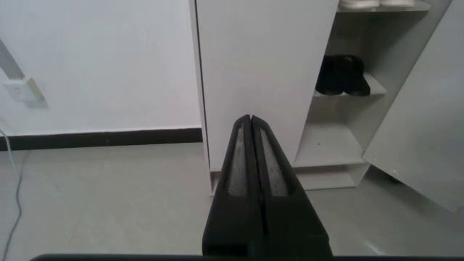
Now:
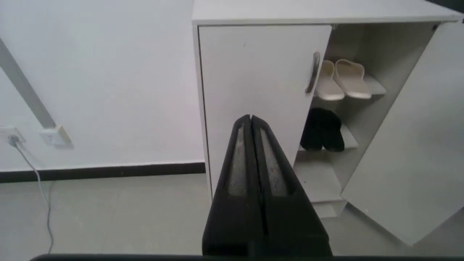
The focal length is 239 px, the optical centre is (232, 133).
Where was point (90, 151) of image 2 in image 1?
[69, 111]
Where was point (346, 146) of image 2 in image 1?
[372, 92]
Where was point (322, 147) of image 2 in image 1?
[343, 92]
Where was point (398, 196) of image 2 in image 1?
[440, 145]
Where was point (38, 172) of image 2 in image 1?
[7, 139]
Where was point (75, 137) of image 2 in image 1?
[49, 92]
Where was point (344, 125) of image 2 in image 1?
[366, 71]
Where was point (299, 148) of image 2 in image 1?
[314, 94]
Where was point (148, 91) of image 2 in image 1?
[133, 30]
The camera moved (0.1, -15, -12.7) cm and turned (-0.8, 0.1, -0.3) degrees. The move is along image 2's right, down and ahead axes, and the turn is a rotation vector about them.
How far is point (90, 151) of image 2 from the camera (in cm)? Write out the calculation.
Same point in image 1: (69, 111)
Lens distortion: small
With the camera's turn undone = (69, 111) rotated by (0.8, -0.1, 0.3) degrees = (68, 107)
Shift in y = 107 - 151 = -44 px
Pixels from centre = 107 - 133 = -26 px
Depth = (focal length * move down - pixels from centre * move ahead) / shift = (239 * (-15) - (-26) * (-12.7)) / (-44) = (-3585 - 330.2) / (-44) = -3915.2 / (-44) = 89.0 cm
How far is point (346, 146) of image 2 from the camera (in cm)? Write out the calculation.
Same point in image 1: (372, 92)
Lens distortion: small
With the camera's turn undone = (372, 92) rotated by (0.8, -0.1, 0.3) degrees = (372, 89)
Shift in y = 89 - 146 = -57 px
Pixels from centre = 89 - 133 = -44 px
Depth = (focal length * move down - pixels from centre * move ahead) / shift = (239 * (-15) - (-44) * (-12.7)) / (-57) = (-3585 - 558.8) / (-57) = -4143.8 / (-57) = 72.7 cm
